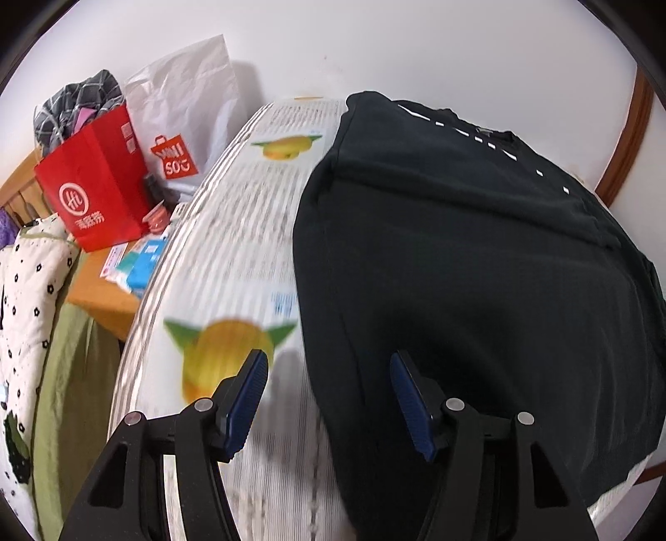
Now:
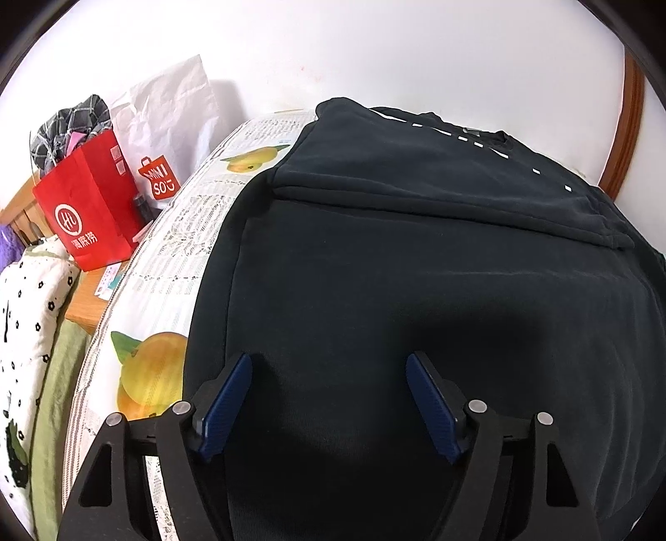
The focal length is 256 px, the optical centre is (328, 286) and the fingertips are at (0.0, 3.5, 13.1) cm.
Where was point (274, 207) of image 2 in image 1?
[334, 187]
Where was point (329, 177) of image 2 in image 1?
[380, 165]
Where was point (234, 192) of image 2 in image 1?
[274, 179]
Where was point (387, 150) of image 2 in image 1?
[421, 146]
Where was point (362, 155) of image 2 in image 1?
[402, 148]
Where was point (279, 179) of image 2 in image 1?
[341, 165]
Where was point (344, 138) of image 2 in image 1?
[385, 133]
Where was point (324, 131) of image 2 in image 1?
[365, 123]
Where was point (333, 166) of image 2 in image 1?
[381, 155]
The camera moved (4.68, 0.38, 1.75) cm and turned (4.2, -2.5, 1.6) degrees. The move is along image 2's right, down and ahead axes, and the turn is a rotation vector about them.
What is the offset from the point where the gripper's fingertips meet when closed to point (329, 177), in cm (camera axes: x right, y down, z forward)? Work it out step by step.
Match in image 1: (380, 165)
Lens distortion: small
Without the rotation = (380, 165) rotated by (-4.2, 2.5, -1.6) degrees = (387, 185)
Shift in x = 387 - 329 = 58 px
Pixels from centre = 387 - 328 = 59 px
Depth = (focal length × move right - pixels from centre × move ahead) / shift = (256 × 4.68 - 59 × 1.75) / 58 = (1198.08 - 103.25) / 58 = 1094.83 / 58 = 18.9 cm
Right of the camera ≈ 0.1 cm
Down from the camera ≈ -8.7 cm
Offset = (right, down, depth) - fingertips = (0.1, -8.7, 18.9) - (0.0, 3.5, 13.1) = (0.1, -12.2, 5.8) cm
Would closing now pinch that exact spot? no
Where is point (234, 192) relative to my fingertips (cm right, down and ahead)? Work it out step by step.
Match in image 1: (274, 179)
Lens distortion: too large to triangulate
Estimated depth ≈ 22.2 cm
Right of the camera ≈ -9.0 cm
Down from the camera ≈ -9.0 cm
Offset = (right, down, depth) - fingertips = (-9.0, -9.0, 22.2) - (0.0, 3.5, 13.1) = (-9.0, -12.5, 9.1) cm
Would closing now pinch that exact spot? no
